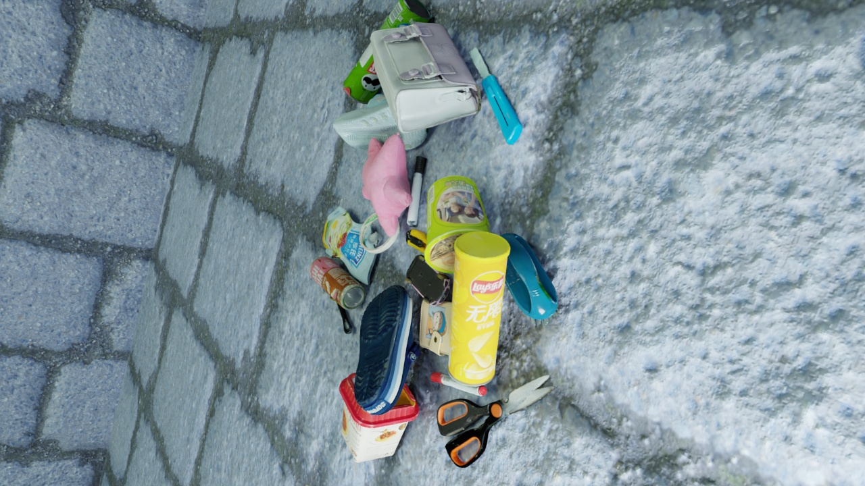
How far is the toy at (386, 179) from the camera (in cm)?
112.0
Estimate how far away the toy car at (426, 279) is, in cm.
102.8
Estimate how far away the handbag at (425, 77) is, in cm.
104.5
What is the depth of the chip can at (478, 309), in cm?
84.1
